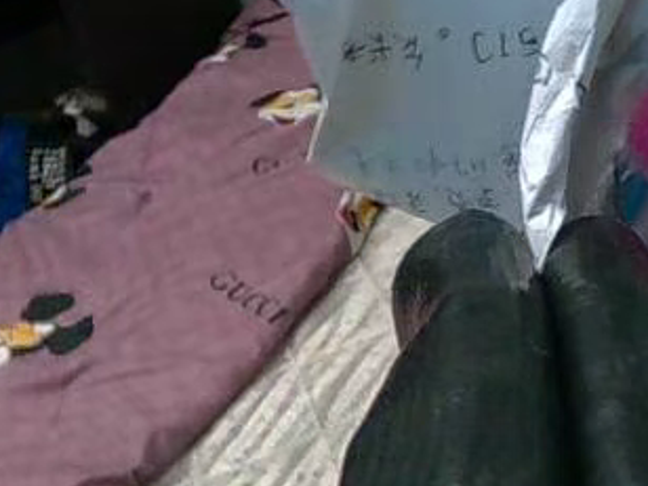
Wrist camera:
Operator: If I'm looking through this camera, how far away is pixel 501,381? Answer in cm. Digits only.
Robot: 6.4
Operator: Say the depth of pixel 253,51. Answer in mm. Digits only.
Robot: 1346
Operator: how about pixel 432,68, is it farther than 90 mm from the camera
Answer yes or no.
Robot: yes
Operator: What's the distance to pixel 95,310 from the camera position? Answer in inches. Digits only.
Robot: 34.0
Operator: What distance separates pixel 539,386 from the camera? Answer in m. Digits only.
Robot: 0.065
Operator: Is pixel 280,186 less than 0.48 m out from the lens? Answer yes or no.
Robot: no
